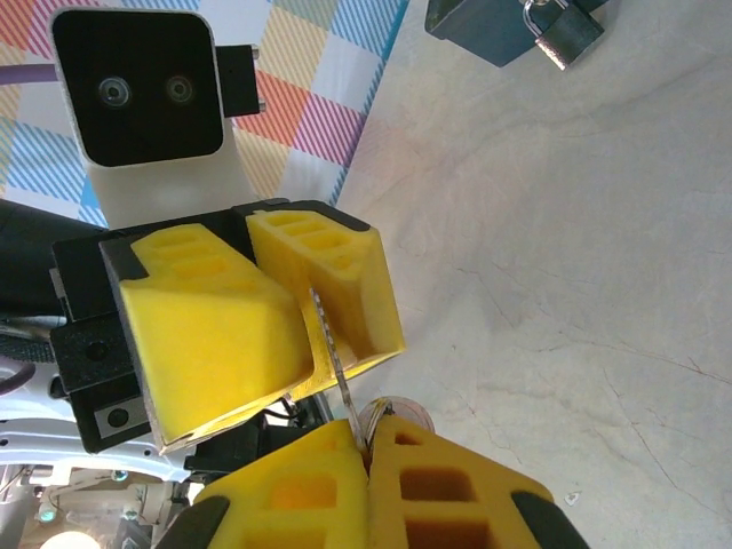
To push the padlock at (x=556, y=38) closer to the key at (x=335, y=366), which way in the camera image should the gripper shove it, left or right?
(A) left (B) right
(A)

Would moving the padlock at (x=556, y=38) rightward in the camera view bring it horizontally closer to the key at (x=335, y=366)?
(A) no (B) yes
(A)

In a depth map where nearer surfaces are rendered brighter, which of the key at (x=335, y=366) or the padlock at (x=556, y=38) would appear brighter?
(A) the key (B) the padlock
(A)

